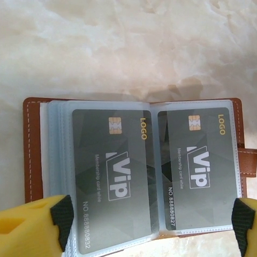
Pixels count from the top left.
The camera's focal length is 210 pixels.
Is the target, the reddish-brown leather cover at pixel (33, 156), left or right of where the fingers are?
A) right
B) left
B)
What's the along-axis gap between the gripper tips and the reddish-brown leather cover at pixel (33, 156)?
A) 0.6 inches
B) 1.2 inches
B)
